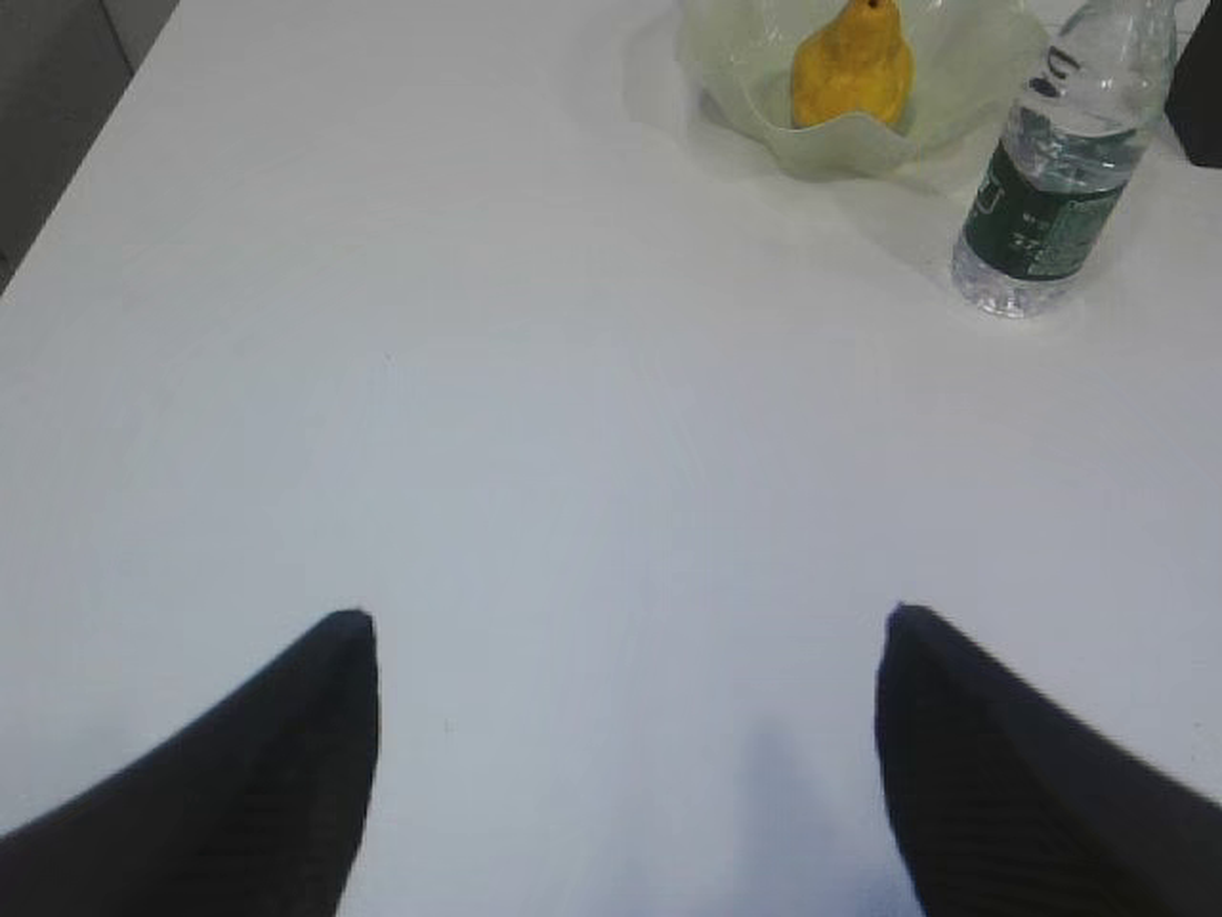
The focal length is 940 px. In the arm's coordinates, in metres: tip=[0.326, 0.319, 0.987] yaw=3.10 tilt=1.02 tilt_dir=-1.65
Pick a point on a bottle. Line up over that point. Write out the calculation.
Bottle: at (1083, 115)
Where the gripper would land: below the picture
Gap right in the picture ≈ 0.200 m
Gap up in the picture ≈ 0.298 m
Picture right, in the arm's axes = (cos(yaw), sin(yaw)) = (cos(3.10), sin(3.10)) = (-0.999, 0.042)
Picture up, in the arm's axes = (-sin(yaw), cos(yaw)) = (-0.042, -0.999)
Move = gap right × picture right + gap up × picture up = 0.200 × (-0.999, 0.042) + 0.298 × (-0.042, -0.999) = (-0.212, -0.289) m
New position = tip + move = (0.326, 0.319) + (-0.212, -0.289) = (0.114, 0.030) m
Distance to move = √((-0.212)² + (-0.289)²) = 0.358 m
Lined up to begin with (within 0.02 m)? 0.358 ≥ 0.02, so no
